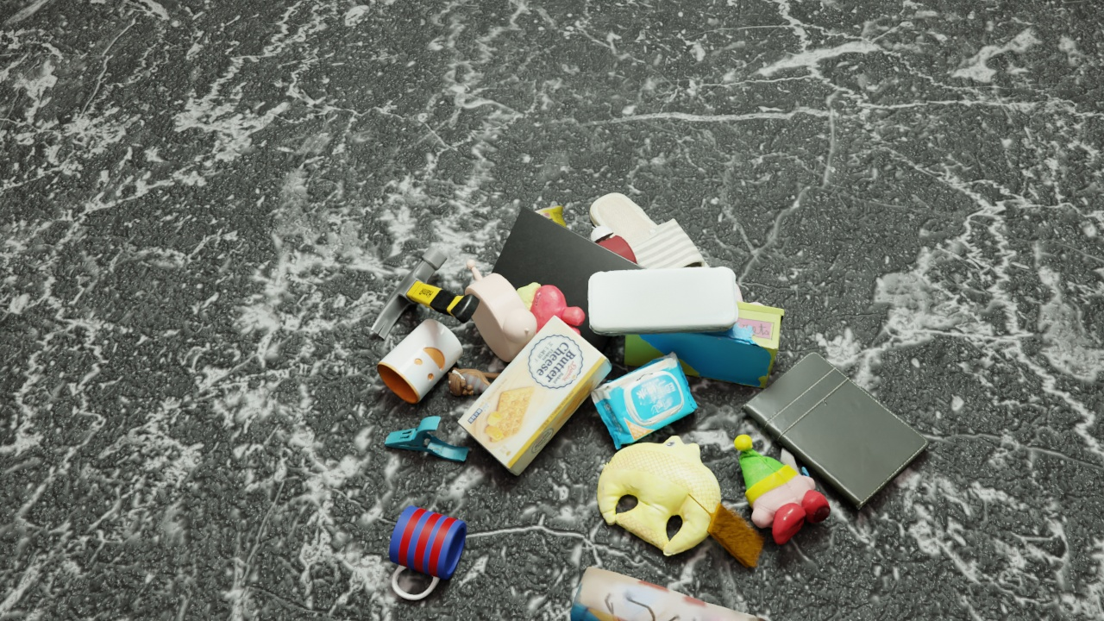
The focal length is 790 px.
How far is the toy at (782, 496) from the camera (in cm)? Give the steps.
Edges: (737, 436), (801, 528)
Actual size ~ 14.8 cm
Apparent size = sqrt((801 - 737)**2 + (528 - 436)**2) = 112 px
Depth = focal length * actual size / apparent size = 790 * 14.8 / 112 = 104.4 cm
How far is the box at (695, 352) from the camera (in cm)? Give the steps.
Edges: (624, 338), (774, 362)
Actual size ~ 22.6 cm
Apparent size = sqrt((774 - 624)**2 + (362 - 338)**2) = 152 px
Depth = focal length * actual size / apparent size = 790 * 22.6 / 152 = 117.5 cm
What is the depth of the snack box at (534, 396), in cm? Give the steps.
Edges: (587, 340), (487, 450)
Actual size ~ 21.0 cm
Apparent size = sqrt((587 - 487)**2 + (450 - 340)**2) = 149 px
Depth = focal length * actual size / apparent size = 790 * 21.0 / 149 = 111.3 cm
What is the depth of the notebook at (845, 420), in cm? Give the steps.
Edges: (777, 379), (895, 476)
Actual size ~ 21.8 cm
Apparent size = sqrt((895 - 777)**2 + (476 - 379)**2) = 153 px
Depth = focal length * actual size / apparent size = 790 * 21.8 / 153 = 112.6 cm
